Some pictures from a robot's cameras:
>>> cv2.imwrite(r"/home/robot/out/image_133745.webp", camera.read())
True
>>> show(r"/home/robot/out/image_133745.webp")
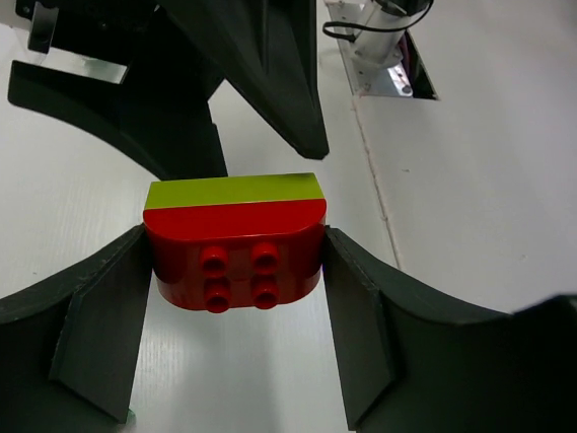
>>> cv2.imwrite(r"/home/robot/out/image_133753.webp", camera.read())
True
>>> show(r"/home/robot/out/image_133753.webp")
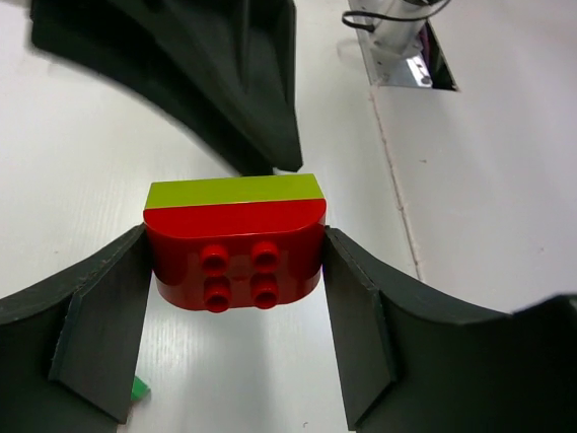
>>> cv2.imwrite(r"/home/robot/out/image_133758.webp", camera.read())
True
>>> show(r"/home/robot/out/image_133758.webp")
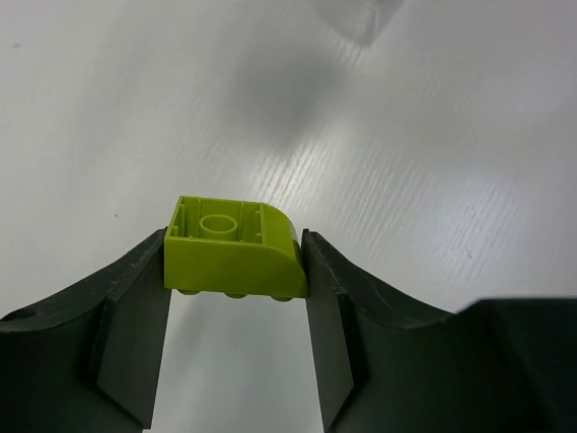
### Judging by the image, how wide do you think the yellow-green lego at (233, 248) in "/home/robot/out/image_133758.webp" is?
roughly 1.7 inches

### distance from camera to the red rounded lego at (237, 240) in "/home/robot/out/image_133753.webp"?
roughly 4.9 inches

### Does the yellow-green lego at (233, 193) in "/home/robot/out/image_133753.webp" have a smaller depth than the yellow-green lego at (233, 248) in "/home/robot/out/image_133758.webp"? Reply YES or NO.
NO

